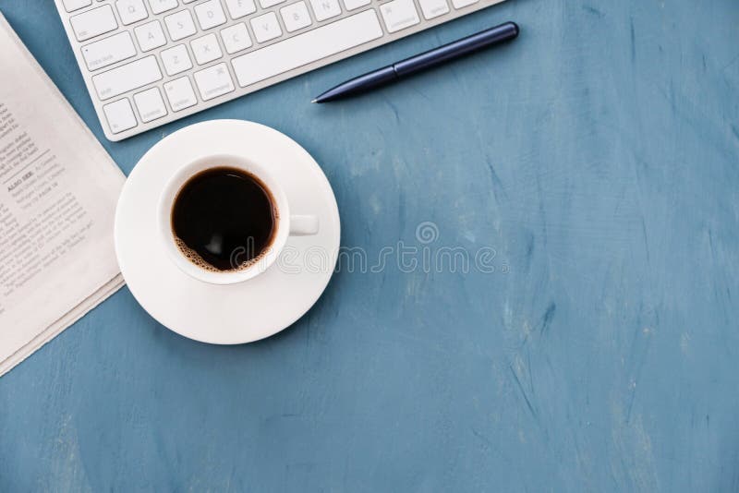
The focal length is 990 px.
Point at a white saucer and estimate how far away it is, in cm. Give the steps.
Location: (244, 297)
Edge pixels: (116, 218), (334, 262)
Apparent span = √((334 - 116)² + (262 - 218)²) = 222 px
Actual span ≈ 13.0 cm
Distance from the camera = focal length × actual span / apparent span = 990 × 13.0 / 222 = 58.0 cm
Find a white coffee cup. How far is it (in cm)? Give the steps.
Location: (281, 221)
Edge pixels: (157, 210), (318, 230)
Apparent span = √((318 - 157)² + (230 - 210)²) = 162 px
Actual span ≈ 8.9 cm
Distance from the camera = focal length × actual span / apparent span = 990 × 8.9 / 162 = 54.4 cm
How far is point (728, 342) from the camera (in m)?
0.629
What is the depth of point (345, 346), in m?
0.616
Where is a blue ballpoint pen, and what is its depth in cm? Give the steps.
Location: (420, 63)
Edge pixels: (311, 102), (516, 26)
Apparent span = √((516 - 311)² + (102 - 26)²) = 219 px
Actual span ≈ 13.3 cm
Distance from the camera = focal length × actual span / apparent span = 990 × 13.3 / 219 = 60.1 cm
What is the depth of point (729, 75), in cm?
62.2
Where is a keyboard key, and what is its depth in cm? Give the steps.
Location: (307, 48)
Edge pixels: (235, 72), (379, 20)
Apparent span = √((379 - 235)² + (72 - 20)²) = 153 px
Actual span ≈ 9.2 cm
Distance from the camera = focal length × actual span / apparent span = 990 × 9.2 / 153 = 59.5 cm
